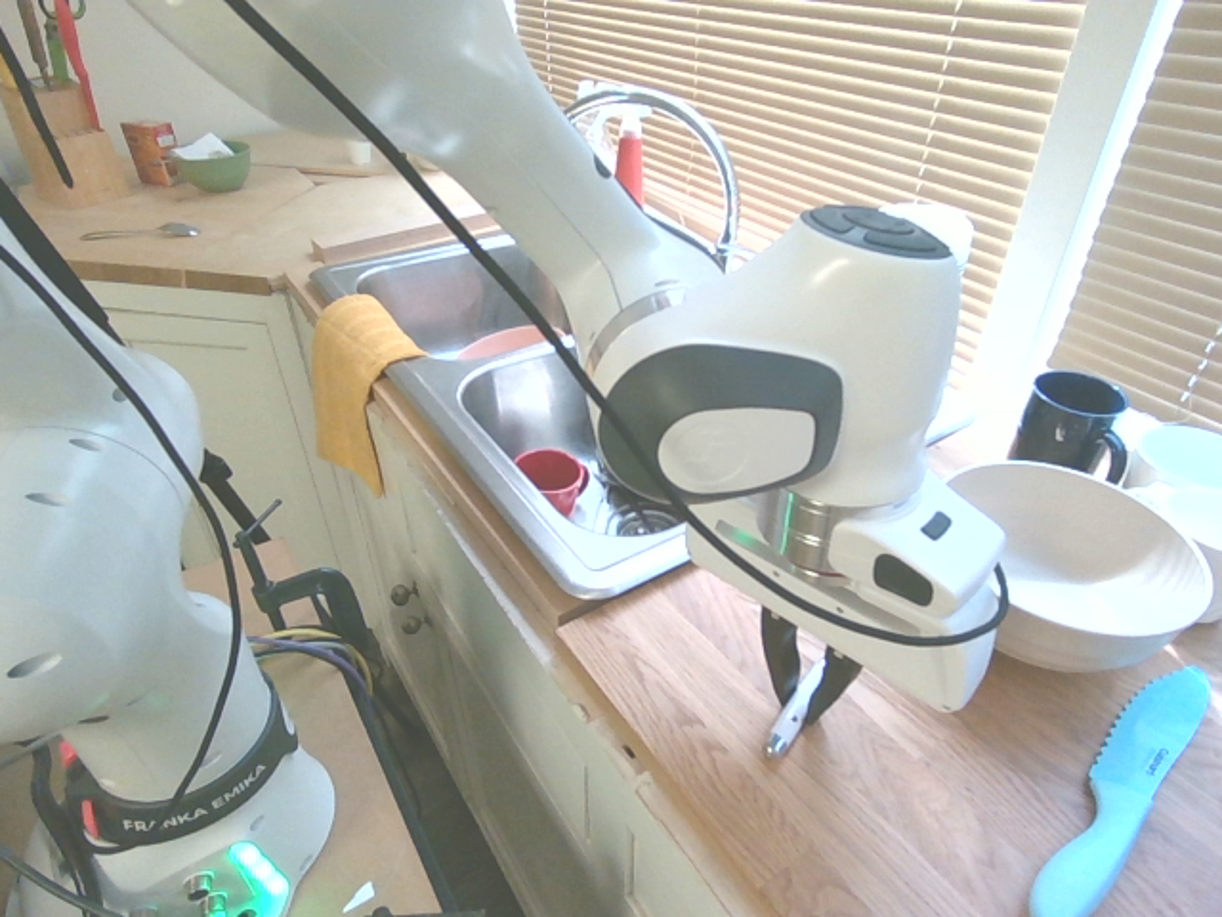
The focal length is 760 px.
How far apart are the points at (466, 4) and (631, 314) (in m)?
0.14
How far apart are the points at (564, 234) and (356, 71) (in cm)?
16.2
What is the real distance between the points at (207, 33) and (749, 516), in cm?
35.0
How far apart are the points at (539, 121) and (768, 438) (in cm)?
18.3
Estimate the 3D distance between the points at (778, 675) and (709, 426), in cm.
26.5
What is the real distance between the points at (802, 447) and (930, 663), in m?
0.16
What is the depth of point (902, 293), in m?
0.32
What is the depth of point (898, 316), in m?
0.32
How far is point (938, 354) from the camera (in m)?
0.34
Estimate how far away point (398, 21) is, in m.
0.24
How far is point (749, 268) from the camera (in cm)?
33.6
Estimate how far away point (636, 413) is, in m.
0.33
